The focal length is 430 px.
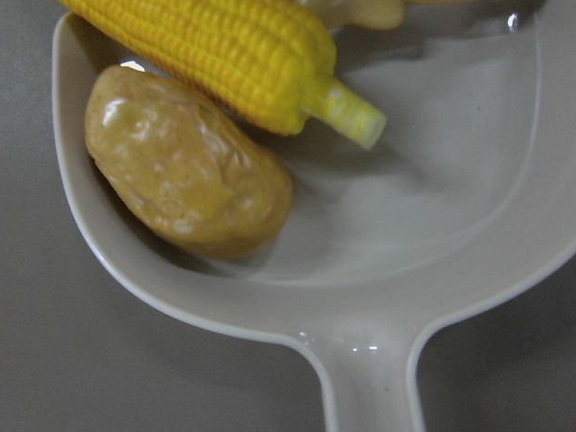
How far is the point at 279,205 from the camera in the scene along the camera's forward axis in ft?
0.560

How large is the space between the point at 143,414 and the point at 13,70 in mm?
188

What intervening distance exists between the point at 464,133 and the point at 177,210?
134mm

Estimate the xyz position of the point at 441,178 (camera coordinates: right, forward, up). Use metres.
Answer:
(0.071, 0.198, 0.017)

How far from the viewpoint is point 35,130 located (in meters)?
0.221

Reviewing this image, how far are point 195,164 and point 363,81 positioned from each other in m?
0.094

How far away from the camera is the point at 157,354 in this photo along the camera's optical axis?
20.7 cm

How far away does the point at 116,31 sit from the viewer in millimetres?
177

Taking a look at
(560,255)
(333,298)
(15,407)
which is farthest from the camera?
(15,407)

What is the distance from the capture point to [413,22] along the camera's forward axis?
204mm

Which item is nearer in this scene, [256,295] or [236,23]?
[236,23]

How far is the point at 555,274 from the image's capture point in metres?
0.194

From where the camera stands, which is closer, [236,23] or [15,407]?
[236,23]

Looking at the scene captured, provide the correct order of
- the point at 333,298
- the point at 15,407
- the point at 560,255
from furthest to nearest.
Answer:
the point at 15,407, the point at 333,298, the point at 560,255

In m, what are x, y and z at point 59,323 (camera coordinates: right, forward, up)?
(-0.114, 0.213, -0.053)

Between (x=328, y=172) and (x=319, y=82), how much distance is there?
51 mm

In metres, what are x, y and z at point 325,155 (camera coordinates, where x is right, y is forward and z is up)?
(0.018, 0.203, 0.029)

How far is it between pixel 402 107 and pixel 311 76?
62 mm

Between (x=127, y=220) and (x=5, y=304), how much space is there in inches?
3.49

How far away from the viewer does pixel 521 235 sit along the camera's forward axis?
17.7 cm

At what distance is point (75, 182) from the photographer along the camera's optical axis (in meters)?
0.177

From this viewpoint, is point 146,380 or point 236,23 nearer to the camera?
point 236,23

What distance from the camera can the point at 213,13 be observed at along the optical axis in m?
0.159
